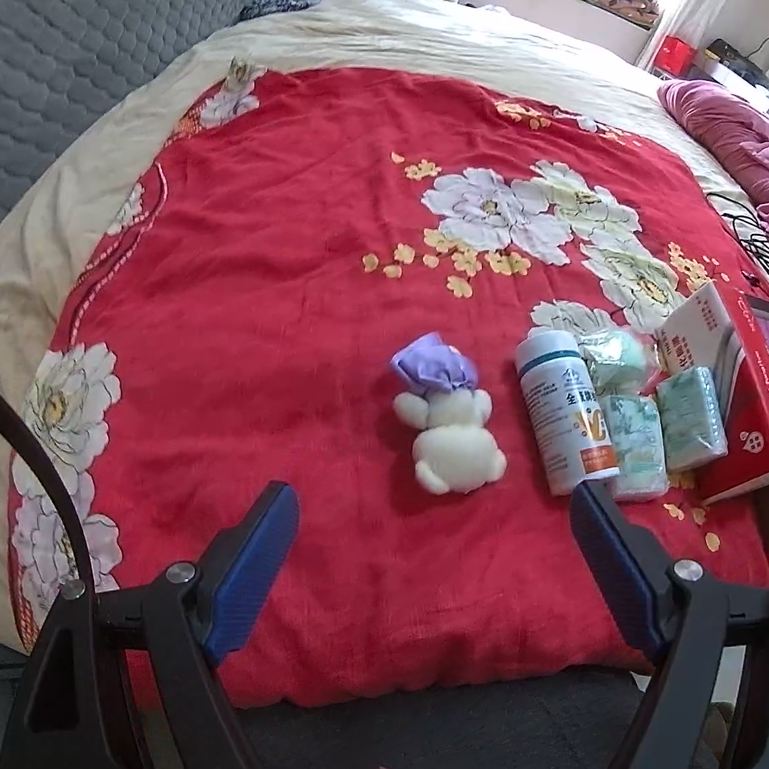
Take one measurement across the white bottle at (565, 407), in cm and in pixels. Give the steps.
Physical size ≈ 4.7 cm
Edge pixels: (530, 418), (596, 399)
Size in pixels = √((596 - 530)² + (418 - 399)²) = 69 px
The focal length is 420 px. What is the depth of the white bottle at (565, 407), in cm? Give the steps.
Depth = focal length × physical size / size in pixels = 420 × 4.7 / 69 = 28.6 cm
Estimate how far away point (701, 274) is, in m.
0.465
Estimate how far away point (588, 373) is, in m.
0.281
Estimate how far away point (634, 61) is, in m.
2.159
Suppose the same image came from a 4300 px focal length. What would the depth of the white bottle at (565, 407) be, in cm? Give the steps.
Depth = focal length × physical size / size in pixels = 4300 × 4.7 / 69 = 292.9 cm
